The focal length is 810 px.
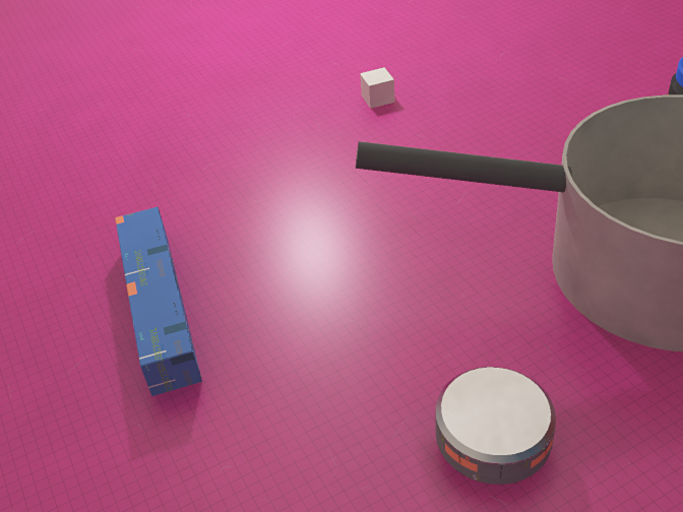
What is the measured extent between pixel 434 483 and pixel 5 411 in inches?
13.93

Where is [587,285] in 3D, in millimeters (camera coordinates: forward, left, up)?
(663, -201, -24)

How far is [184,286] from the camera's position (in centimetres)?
75.0

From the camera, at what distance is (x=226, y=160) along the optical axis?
2.935 feet

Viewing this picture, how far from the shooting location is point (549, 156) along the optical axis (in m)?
0.85

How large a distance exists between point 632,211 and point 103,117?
62.0cm

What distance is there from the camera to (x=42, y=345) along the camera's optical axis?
70.8cm

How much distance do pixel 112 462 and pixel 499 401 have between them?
0.972ft

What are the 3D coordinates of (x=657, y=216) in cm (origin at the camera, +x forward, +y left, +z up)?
(76.5, -29.6, 3.7)

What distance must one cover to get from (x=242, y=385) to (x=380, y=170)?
0.685 ft

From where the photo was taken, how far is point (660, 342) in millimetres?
650

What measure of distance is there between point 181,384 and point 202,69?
526 mm

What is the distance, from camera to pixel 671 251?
0.58 meters

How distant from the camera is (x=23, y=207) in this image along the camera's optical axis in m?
0.86

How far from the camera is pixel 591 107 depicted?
91.3cm

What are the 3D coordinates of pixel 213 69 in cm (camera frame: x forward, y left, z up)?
(104.5, 16.6, 24.3)

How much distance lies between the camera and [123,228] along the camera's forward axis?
0.76 m

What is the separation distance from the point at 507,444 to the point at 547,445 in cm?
2.9
